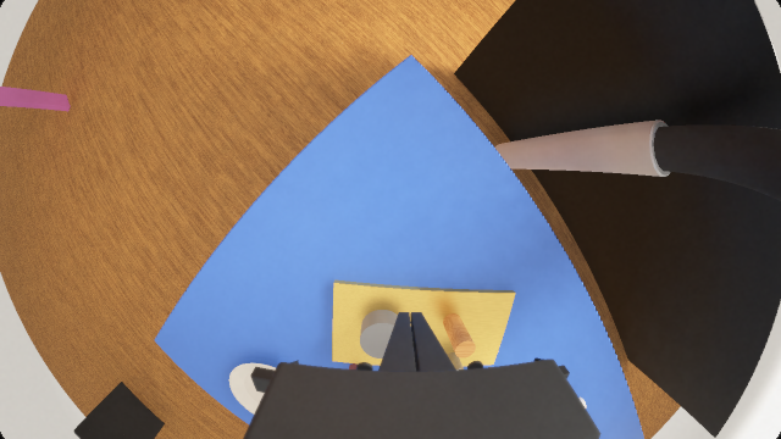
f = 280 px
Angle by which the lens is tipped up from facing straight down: 10°
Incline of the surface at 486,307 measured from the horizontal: 0°
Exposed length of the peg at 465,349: 5.8 cm
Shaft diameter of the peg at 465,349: 2.2 cm
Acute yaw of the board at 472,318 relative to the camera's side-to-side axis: 6°
